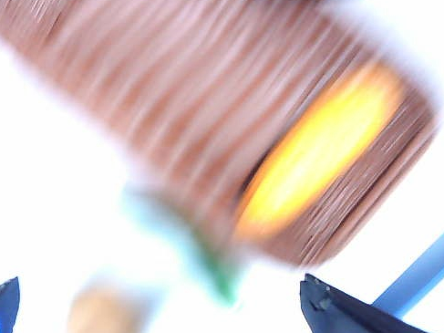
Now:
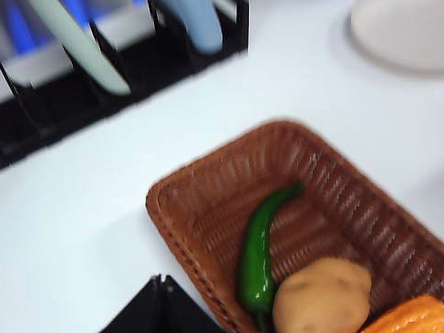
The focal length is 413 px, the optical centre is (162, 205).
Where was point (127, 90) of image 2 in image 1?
out of view
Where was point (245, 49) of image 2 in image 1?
out of view
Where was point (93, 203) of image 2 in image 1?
out of view
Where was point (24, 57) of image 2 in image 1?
out of view
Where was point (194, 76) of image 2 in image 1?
out of view
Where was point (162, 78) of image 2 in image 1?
out of view
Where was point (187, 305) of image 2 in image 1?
on the gripper
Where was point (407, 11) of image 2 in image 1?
out of view
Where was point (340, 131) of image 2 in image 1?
out of view
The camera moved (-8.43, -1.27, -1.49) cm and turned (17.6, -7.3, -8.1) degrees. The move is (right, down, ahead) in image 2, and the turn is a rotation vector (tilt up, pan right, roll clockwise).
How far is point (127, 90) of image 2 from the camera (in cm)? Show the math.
Match in image 1: out of view, so can't triangulate
Depth ≈ 56.2 cm
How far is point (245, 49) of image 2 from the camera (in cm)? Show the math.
Match in image 1: out of view, so can't triangulate
Depth ≈ 61.8 cm
